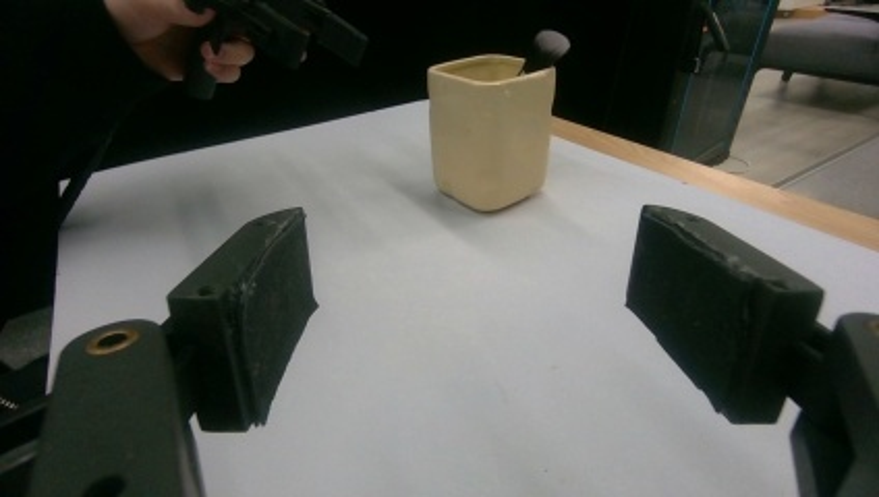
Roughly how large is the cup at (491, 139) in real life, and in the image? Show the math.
Physical size ≈ 14.2 cm
Opposite edges: (491, 54), (491, 210)
Size in the image = 210 - 54 = 156 px
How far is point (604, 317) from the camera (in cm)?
27.3
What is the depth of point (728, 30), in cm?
160.4
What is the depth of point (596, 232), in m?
0.356
